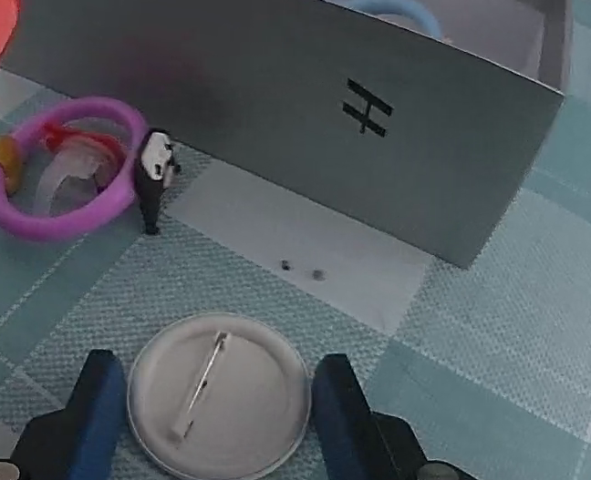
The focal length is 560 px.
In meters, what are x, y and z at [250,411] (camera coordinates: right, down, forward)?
(-0.009, 0.038, 0.121)

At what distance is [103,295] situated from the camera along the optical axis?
13.5 centimetres

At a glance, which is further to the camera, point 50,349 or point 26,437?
point 50,349

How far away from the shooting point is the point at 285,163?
0.156 m

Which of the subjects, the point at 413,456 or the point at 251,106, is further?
the point at 251,106

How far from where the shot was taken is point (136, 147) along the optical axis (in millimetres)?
139

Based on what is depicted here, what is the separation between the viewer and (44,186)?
13.5 centimetres

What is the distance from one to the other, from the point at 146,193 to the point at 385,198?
62 mm

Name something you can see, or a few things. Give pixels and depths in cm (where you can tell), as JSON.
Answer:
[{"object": "white badge", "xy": [219, 399], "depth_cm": 12.1}, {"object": "grey box", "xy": [463, 147], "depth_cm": 12.6}, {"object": "purple ring", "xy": [62, 183]}]

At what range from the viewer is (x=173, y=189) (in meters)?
0.158

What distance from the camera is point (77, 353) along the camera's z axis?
0.125m

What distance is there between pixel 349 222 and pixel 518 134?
0.188 ft

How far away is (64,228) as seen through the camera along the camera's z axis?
0.127 meters

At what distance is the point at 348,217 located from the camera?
0.524ft

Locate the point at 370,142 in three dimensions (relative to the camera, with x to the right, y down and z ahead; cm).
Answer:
(1.9, -2.4, 13.7)

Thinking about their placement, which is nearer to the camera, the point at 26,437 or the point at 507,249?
the point at 26,437

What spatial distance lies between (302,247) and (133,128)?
0.056 metres

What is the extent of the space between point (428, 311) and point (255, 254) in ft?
0.158
